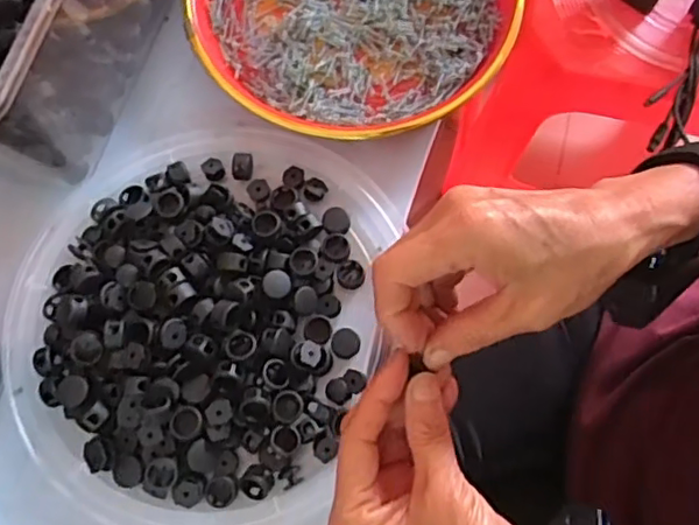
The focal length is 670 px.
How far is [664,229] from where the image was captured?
286 mm

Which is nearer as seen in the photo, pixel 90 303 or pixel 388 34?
pixel 90 303

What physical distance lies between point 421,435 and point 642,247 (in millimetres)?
126

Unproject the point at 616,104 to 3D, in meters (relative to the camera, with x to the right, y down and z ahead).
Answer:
(0.302, -0.178, 0.735)

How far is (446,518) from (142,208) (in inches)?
9.90

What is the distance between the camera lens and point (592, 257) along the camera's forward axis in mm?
277

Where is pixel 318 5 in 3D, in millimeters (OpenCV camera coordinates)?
(-21, -175, 451)

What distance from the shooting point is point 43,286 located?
0.409 metres

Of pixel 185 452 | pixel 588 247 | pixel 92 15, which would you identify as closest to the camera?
pixel 588 247

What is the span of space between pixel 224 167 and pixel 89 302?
0.372 ft

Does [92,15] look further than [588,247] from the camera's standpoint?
Yes

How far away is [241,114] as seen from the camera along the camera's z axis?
43.7cm

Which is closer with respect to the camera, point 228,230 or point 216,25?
point 228,230

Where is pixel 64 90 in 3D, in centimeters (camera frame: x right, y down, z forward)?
(-16.6, -10.1, 39.9)

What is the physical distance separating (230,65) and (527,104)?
0.427m

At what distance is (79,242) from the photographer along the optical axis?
0.416 m

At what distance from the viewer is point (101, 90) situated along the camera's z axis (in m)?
0.415

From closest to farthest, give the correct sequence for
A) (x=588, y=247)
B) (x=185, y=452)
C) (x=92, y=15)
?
(x=588, y=247)
(x=185, y=452)
(x=92, y=15)

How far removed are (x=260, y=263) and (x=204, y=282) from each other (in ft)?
0.113

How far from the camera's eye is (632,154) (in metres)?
1.172

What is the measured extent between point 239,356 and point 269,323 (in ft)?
0.087

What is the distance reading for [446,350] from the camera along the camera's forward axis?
0.302 meters

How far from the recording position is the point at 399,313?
28.5 centimetres
